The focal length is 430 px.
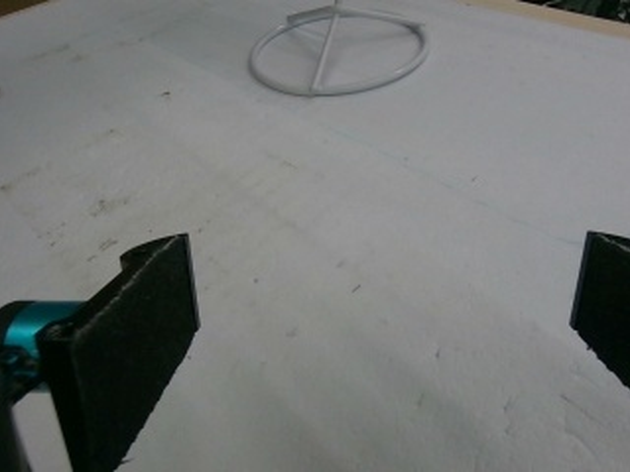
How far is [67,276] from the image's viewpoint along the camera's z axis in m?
0.205

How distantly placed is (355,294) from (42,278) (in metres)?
0.148

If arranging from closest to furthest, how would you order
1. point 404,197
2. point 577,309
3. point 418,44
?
point 577,309 → point 404,197 → point 418,44

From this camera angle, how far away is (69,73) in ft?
1.187

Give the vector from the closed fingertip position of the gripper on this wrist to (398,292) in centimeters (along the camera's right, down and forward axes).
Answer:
(1.9, 1.6, 6.1)

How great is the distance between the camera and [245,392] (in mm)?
154

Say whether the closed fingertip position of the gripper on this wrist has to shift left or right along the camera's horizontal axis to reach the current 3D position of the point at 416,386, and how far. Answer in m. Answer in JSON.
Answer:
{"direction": "right", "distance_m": 0.020}

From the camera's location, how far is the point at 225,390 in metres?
0.155

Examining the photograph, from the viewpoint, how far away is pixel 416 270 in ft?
0.587

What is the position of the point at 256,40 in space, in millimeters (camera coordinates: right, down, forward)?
(-48, -163, 359)

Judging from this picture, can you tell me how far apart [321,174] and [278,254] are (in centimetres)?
5.7

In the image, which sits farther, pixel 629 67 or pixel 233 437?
pixel 629 67

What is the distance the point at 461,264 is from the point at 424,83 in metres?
0.152

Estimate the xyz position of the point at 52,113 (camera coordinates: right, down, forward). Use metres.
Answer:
(-0.190, -0.089, 0.318)

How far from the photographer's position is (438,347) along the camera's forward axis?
15.5cm

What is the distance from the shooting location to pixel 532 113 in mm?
243

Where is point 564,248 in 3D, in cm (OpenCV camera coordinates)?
(10.6, 0.5, 17.6)

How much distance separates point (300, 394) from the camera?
150 mm

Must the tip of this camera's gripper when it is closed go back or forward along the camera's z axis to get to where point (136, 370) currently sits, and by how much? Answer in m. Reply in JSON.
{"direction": "back", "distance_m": 0.038}

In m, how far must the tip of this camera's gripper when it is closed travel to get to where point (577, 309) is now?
0.050

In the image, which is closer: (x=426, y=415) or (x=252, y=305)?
(x=426, y=415)

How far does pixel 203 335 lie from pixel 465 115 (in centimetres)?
19.0

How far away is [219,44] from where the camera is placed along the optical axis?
364 mm

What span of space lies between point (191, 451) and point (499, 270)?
13.3 centimetres

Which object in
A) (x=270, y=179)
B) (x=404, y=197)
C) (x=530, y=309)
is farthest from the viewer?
(x=270, y=179)

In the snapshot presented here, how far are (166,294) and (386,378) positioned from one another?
0.092m

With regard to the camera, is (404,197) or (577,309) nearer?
(577,309)
